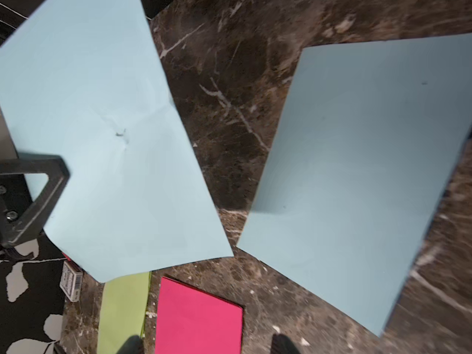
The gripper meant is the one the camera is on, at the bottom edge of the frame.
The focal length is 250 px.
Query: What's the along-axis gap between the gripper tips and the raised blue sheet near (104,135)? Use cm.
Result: 9.3 cm
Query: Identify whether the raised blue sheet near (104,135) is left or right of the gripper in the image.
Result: Left
